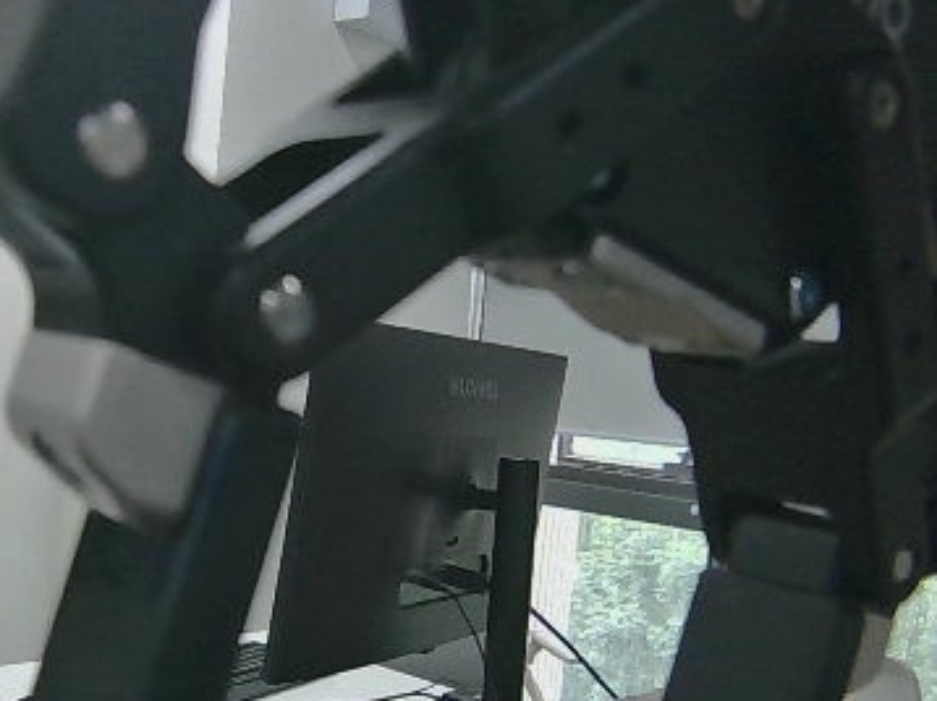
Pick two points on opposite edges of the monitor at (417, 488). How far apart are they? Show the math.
Real size ≈ 30.8 cm
Edge pixels: (393, 656), (440, 335)
Size in the image = √((440 − 393)² + (656 − 335)²) = 324 px
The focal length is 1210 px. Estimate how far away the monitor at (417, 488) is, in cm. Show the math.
Depth = focal length × real size ÷ size in the image = 1210 × 30.8 ÷ 324 = 115.0 cm
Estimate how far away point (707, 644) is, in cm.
17.1
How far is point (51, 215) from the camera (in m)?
0.093
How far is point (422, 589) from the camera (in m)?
1.187
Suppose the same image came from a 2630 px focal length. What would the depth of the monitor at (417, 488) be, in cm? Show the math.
Depth = focal length × real size ÷ size in the image = 2630 × 30.8 ÷ 324 = 250.0 cm
